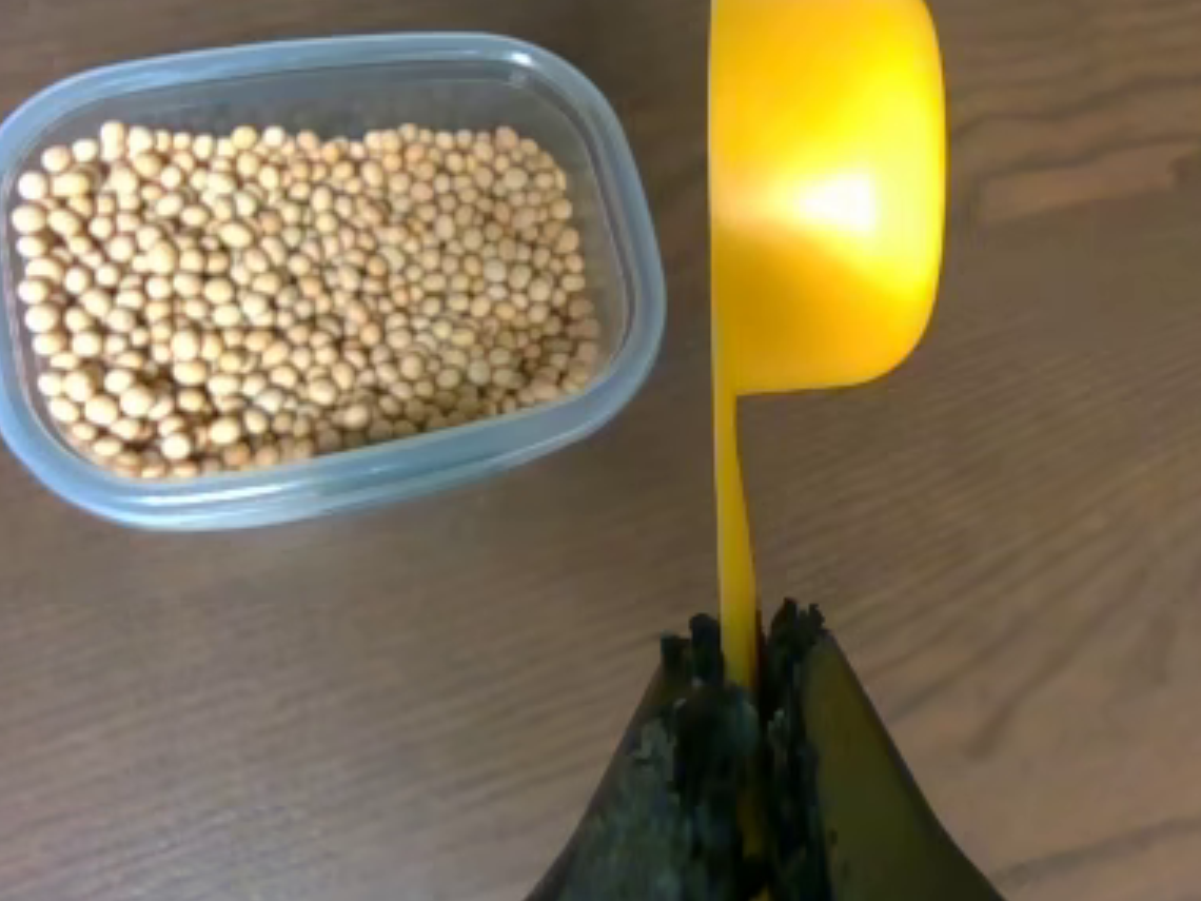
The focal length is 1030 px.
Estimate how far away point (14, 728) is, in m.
0.27
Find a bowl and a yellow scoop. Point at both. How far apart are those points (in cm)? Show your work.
Bowl: pixel (453, 80), depth ≈ 28.6 cm
Yellow scoop: pixel (832, 131), depth ≈ 11.9 cm
Gap across the image ≈ 10.2 cm
Depth gap = 28.6 - 11.9 = 16.7 cm
Distance = sqrt(gap across the image^2 + depth gap^2) = sqrt(10.2^2 + 16.7^2) = 19.6 cm
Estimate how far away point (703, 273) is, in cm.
36.4
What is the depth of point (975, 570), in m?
0.36
